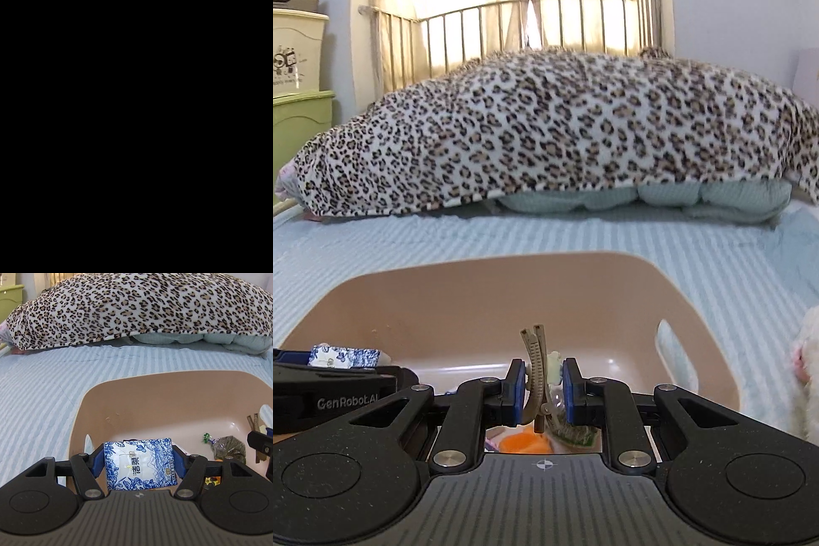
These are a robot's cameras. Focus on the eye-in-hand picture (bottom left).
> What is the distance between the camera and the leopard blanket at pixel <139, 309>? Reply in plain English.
The depth is 46.4 cm.
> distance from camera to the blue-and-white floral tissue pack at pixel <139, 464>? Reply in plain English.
The camera is 12.1 cm from the blue-and-white floral tissue pack at pixel <139, 464>.
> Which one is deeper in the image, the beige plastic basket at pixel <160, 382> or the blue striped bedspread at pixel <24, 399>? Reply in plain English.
The blue striped bedspread lies farther out.
